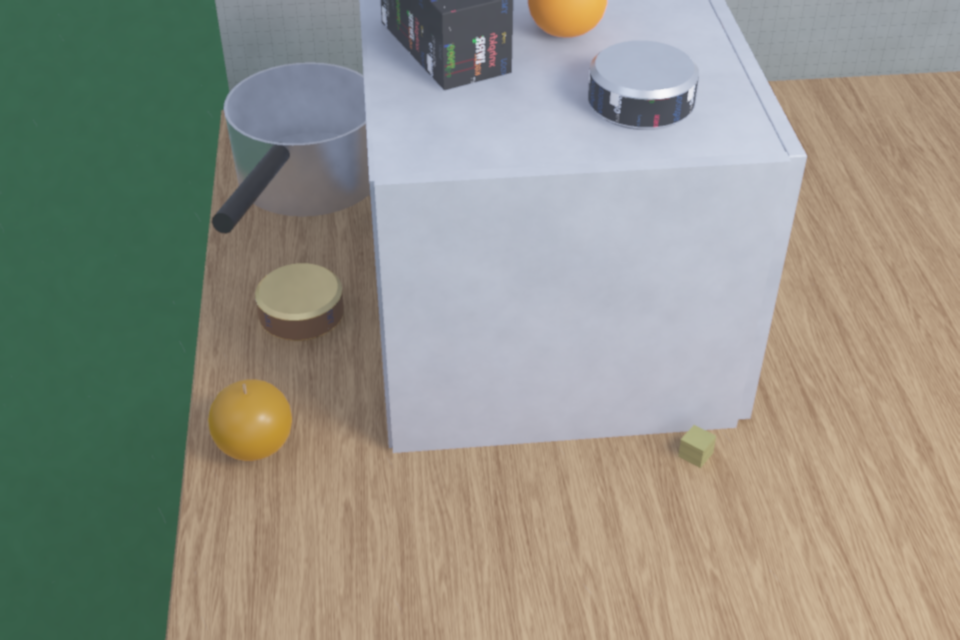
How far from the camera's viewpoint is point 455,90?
0.986 metres

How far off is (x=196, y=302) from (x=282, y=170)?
953 millimetres

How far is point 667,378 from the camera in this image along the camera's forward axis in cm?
105.3

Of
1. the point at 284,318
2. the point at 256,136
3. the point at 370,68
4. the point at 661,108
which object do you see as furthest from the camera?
the point at 256,136

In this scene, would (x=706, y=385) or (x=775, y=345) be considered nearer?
(x=706, y=385)

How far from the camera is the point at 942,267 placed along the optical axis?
4.183 feet

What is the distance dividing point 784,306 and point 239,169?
23.78 inches

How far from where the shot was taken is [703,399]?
1.075 metres

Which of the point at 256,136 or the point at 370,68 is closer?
the point at 370,68

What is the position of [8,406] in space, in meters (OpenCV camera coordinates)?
(-0.775, 0.142, 2.000)

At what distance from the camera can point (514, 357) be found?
3.339 ft

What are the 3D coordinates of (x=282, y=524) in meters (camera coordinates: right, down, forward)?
(-0.166, 0.172, 1.021)

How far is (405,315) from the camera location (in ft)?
3.197

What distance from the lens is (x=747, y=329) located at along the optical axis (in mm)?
1023

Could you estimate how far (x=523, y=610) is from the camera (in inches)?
37.71

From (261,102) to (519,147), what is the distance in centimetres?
57.0

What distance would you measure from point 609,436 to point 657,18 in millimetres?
374
